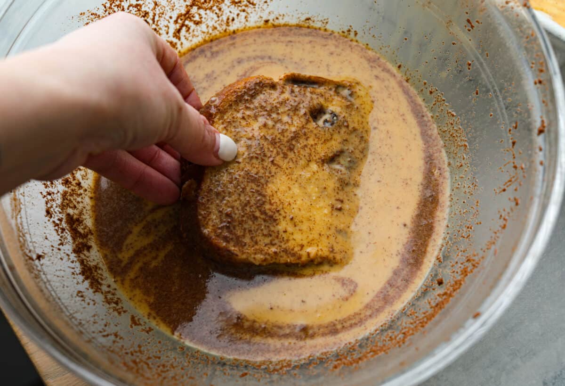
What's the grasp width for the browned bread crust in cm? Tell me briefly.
9.5 centimeters, roughly.
